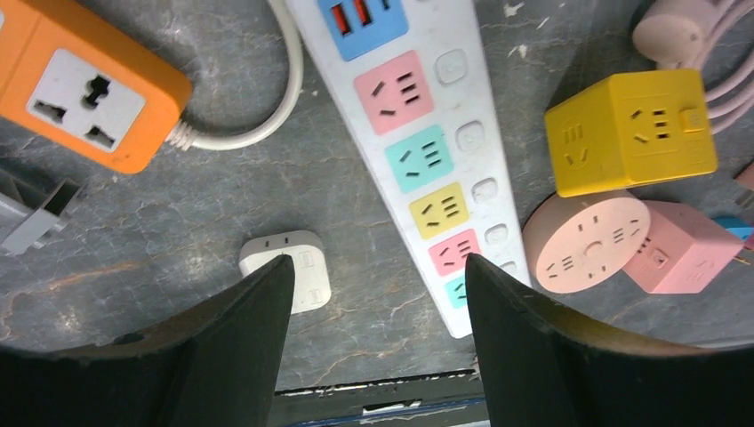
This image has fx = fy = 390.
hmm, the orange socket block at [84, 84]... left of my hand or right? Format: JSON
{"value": "left"}

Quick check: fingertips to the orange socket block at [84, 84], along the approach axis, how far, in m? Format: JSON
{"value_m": 0.061}

